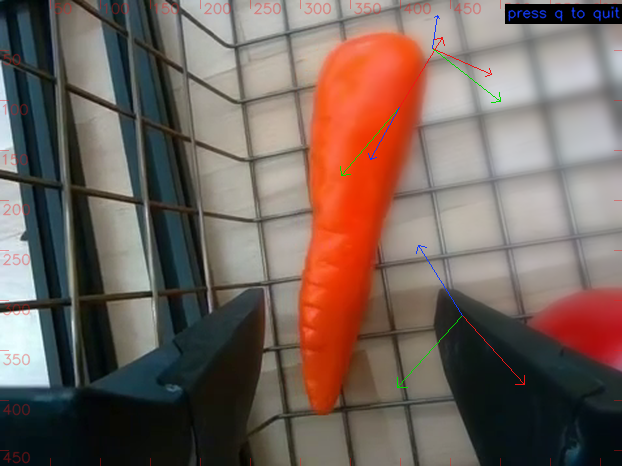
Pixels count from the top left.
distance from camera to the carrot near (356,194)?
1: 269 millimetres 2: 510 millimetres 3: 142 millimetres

3

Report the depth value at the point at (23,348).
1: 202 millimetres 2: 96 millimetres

1

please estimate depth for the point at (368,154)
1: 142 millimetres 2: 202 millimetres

1

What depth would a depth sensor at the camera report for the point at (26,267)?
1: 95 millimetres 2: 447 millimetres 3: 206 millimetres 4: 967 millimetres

3

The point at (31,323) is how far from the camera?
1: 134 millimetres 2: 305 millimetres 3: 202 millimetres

3

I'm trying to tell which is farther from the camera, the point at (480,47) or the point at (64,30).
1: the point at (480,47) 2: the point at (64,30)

2

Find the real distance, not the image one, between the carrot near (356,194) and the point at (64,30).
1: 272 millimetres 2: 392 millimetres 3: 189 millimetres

3

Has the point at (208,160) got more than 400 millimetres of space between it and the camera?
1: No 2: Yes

1

